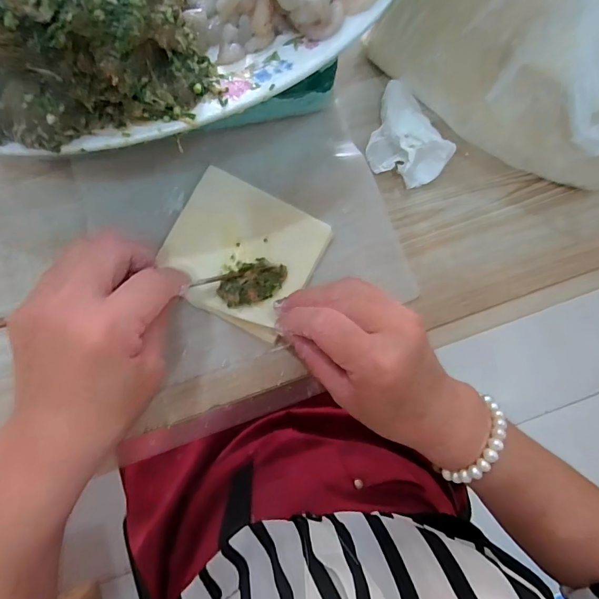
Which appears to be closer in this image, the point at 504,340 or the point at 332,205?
the point at 332,205

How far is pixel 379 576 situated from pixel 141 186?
0.301 metres

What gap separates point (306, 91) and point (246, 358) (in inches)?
7.56

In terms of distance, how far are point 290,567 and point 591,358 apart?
1.164 m

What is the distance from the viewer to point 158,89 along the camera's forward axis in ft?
0.644

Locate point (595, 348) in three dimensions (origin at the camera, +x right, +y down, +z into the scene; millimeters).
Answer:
(790, 130, 1110)

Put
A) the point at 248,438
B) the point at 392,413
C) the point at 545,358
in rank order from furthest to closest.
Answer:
the point at 545,358, the point at 248,438, the point at 392,413

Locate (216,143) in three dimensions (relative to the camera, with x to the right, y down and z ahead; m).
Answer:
(-0.062, -0.116, 0.311)

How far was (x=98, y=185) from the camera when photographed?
0.299m

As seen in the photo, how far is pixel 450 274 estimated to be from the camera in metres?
0.302

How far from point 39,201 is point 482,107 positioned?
11.97 inches

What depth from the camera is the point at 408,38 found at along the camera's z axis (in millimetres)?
269

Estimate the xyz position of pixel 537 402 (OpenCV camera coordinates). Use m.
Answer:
(0.722, 0.312, 1.261)

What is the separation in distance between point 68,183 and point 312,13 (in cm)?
20.5

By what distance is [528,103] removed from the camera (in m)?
0.252

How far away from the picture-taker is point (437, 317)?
297 millimetres

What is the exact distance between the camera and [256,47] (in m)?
0.221

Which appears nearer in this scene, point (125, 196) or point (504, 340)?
point (125, 196)

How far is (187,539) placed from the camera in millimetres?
430

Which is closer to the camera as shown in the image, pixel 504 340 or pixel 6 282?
pixel 6 282

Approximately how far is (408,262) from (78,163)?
9.87 inches

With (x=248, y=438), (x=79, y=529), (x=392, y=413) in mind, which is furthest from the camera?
(x=79, y=529)

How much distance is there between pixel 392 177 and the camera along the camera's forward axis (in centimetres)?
31.7
